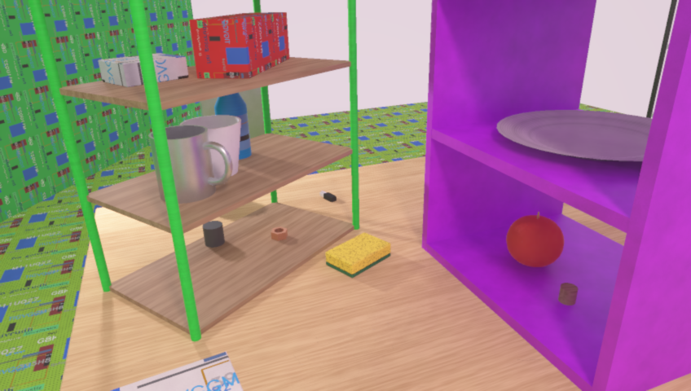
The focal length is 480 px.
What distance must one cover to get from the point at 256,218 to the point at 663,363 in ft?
2.19

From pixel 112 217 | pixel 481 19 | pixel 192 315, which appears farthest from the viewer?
pixel 112 217

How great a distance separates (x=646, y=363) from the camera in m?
0.50

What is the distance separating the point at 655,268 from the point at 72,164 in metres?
0.69

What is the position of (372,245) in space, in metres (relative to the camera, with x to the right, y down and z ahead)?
(0.044, 0.081, 0.780)

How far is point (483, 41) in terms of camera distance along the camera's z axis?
2.317 feet

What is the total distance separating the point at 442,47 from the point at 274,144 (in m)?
0.34

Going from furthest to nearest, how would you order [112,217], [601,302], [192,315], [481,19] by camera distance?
[112,217] → [481,19] → [601,302] → [192,315]

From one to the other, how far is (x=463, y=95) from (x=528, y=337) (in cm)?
35.4

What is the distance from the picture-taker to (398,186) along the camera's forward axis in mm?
1078

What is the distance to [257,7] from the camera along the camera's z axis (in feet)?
2.79

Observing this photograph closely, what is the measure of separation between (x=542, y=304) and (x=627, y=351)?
6.45 inches

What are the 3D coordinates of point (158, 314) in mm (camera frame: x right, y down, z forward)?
(-254, 161, 657)

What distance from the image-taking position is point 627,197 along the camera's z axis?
473 millimetres

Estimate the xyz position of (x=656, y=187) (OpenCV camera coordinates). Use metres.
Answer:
(0.260, -0.006, 0.405)

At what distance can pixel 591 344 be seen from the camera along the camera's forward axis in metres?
0.57

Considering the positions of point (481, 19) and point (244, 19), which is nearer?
point (244, 19)

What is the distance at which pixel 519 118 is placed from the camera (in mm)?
711

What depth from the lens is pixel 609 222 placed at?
17.82 inches

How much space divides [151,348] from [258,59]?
1.323 ft

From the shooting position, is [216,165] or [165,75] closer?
[165,75]

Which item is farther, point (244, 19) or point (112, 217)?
point (112, 217)

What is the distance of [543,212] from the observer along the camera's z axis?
2.872 ft
